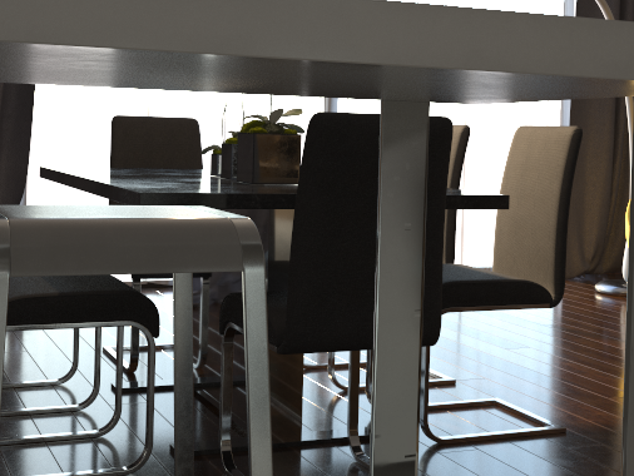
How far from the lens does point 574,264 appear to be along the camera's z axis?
7285mm

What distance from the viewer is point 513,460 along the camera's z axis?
3183 mm

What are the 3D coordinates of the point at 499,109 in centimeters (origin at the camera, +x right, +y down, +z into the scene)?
(123, -86, 734)

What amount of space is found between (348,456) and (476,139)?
14.5ft

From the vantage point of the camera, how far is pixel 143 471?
3006 millimetres

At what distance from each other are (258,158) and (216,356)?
0.77 m

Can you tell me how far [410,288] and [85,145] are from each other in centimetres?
492

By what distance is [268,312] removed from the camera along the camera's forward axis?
2681 mm

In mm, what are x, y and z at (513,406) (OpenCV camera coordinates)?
(662, 566, 3750)

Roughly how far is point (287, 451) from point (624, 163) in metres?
5.02

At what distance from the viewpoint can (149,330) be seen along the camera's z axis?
2.94 metres

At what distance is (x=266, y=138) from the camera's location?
3.22m

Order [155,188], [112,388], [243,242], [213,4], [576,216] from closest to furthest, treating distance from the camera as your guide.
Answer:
1. [213,4]
2. [243,242]
3. [155,188]
4. [112,388]
5. [576,216]

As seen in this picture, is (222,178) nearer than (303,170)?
No

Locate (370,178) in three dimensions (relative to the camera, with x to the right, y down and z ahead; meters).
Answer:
(0.12, -0.14, 2.56)

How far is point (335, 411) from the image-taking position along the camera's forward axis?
3.69 metres

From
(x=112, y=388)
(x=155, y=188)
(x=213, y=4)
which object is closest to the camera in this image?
(x=213, y=4)

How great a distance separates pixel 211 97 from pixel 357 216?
3930 millimetres

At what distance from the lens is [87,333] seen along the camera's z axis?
16.2 ft

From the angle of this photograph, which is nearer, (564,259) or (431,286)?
(431,286)

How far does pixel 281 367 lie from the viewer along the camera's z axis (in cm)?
323

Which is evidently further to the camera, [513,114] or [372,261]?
[513,114]

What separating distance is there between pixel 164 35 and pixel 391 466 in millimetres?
904
